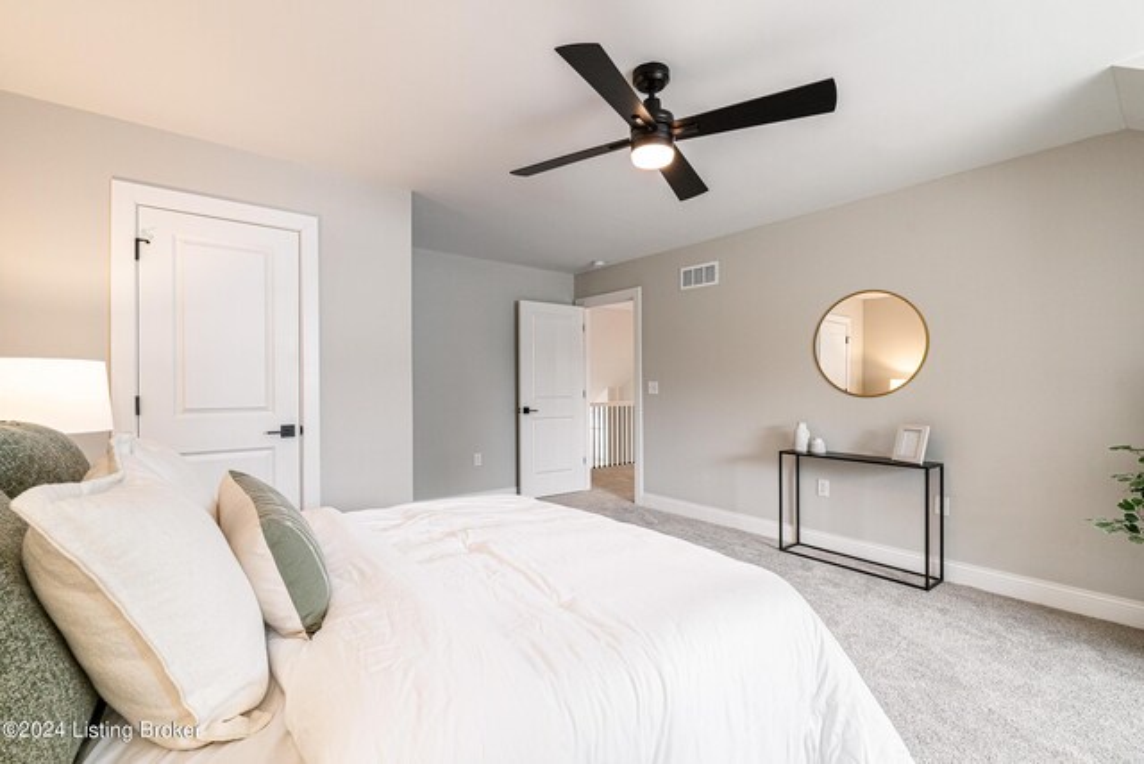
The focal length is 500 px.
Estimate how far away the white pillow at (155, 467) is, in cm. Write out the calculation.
Edges: (90, 468), (217, 504)
Actual size ≈ 34.5 cm
Apparent size = √((217 - 90)² + (504 - 468)²) = 132 px
Distance from the camera = focal length × actual size / apparent size = 500 × 34.5 / 132 = 130.7 cm
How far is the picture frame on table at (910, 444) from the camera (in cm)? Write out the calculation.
Edges: (914, 424), (907, 462)
Actual size ≈ 23.5 cm
Apparent size = √((914 - 907)² + (462 - 424)²) = 39 px
Distance from the camera = focal length × actual size / apparent size = 500 × 23.5 / 39 = 301.3 cm
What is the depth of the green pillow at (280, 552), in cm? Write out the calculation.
Edges: (230, 470), (311, 636)
Actual size ≈ 38.7 cm
Apparent size = √((311 - 230)² + (636 - 470)²) = 185 px
Distance from the camera = focal length × actual size / apparent size = 500 × 38.7 / 185 = 104.6 cm
